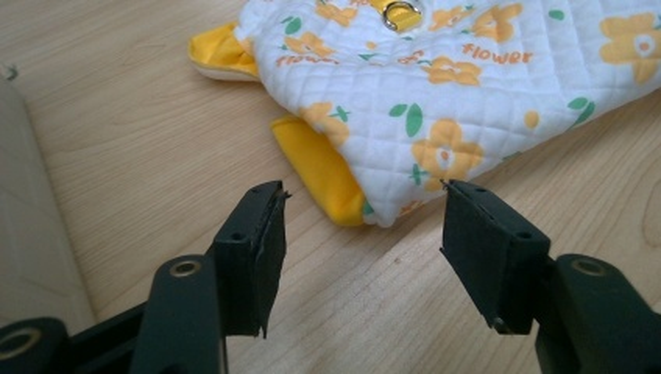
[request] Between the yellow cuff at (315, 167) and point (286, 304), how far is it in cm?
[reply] 6.0 cm
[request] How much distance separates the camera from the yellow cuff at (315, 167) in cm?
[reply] 15.4 cm
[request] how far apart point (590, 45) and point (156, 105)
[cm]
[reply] 22.4 cm
